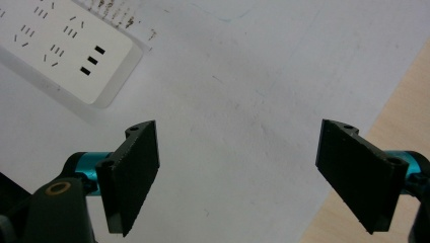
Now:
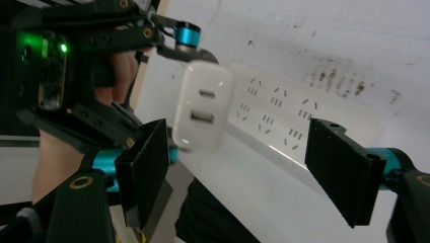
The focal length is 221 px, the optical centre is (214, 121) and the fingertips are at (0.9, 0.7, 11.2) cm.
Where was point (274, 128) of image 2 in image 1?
[33, 41]
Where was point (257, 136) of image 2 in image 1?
[10, 48]
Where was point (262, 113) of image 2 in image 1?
[21, 23]
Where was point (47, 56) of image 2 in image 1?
out of view
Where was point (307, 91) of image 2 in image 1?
[80, 11]
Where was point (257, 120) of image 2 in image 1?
[13, 30]
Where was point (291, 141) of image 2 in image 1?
[51, 57]
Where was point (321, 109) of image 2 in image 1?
[87, 29]
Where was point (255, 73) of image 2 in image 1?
out of view
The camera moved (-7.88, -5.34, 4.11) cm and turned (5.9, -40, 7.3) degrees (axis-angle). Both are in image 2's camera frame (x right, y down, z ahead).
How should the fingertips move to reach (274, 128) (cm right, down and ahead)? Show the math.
In image 1: (33, 41)
Lens distortion: small
With the camera's turn undone = (33, 41) rotated by (-5.9, 40, -7.3) degrees = (213, 91)
Disparity in x = 213 - 274 = -61 px
Pixels from centre = 213 - 214 = -1 px
Depth = (focal length × move right - pixels from centre × move ahead) / disparity = (221 × (-7.88) - (-1) × 4.11) / (-61) = (-1741.48 - (-4.11)) / (-61) = -1737.37 / (-61) = 28.5 cm
Right of the camera = (x - centre x) × depth / focal length = (274 - 214) × 28.5 / 221 = 7.7 cm
Down from the camera = (y - centre y) × depth / focal length = (128 - 121) × 28.5 / 221 = 0.9 cm
Offset = (right, down, depth) - fingertips = (7.7, 0.9, 28.5) - (0.9, 0.7, 11.2) = (6.8, 0.2, 17.3) cm
Between the fingers? no
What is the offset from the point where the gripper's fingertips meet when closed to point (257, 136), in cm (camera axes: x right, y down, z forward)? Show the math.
In image 1: (10, 48)
Lens distortion: small
With the camera's turn undone = (10, 48) rotated by (-5.9, 40, -7.3) degrees = (201, 100)
Disparity in x = 201 - 257 = -56 px
Pixels from centre = 201 - 214 = -13 px
Depth = (focal length × move right - pixels from centre × move ahead) / disparity = (221 × (-7.88) - (-13) × 4.11) / (-56) = (-1741.48 - (-53.43)) / (-56) = -1688.05 / (-56) = 30.1 cm
Right of the camera = (x - centre x) × depth / focal length = (257 - 214) × 30.1 / 221 = 5.9 cm
Down from the camera = (y - centre y) × depth / focal length = (136 - 121) × 30.1 / 221 = 2.0 cm
Offset = (right, down, depth) - fingertips = (5.9, 2.0, 30.1) - (0.9, 0.7, 11.2) = (5.0, 1.3, 18.9) cm
Between the fingers? no
